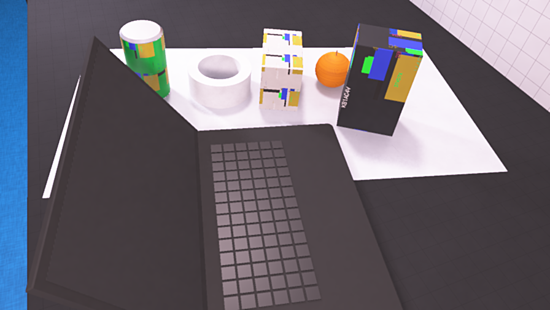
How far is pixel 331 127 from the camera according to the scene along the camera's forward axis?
689mm

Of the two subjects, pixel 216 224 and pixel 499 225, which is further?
pixel 499 225

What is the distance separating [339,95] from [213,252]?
399 millimetres

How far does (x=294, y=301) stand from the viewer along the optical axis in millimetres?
475

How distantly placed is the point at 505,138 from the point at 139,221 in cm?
62.8

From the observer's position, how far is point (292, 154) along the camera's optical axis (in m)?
0.64

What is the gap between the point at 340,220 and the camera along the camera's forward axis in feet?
1.84

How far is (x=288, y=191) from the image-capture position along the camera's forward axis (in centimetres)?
58.6

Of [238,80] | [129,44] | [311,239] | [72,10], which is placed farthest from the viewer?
[72,10]

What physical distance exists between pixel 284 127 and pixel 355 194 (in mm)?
166

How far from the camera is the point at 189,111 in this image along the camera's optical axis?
2.323 feet

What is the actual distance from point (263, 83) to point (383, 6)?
52.5 cm

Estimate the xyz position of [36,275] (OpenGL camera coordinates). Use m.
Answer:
(-0.172, -0.086, -0.298)

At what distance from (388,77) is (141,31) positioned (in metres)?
0.39

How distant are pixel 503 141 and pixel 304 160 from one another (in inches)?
14.33

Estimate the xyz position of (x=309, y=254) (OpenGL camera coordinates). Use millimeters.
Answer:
(43, -124, -519)

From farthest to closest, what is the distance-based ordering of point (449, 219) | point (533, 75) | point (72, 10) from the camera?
1. point (72, 10)
2. point (533, 75)
3. point (449, 219)

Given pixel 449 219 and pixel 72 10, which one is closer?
pixel 449 219

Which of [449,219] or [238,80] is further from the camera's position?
[238,80]

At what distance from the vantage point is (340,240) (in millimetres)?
538

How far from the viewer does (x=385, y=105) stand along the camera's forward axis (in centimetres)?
66.0

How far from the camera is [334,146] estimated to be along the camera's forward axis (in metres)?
0.66

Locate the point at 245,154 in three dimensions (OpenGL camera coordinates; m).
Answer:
(-0.045, 0.000, -0.629)
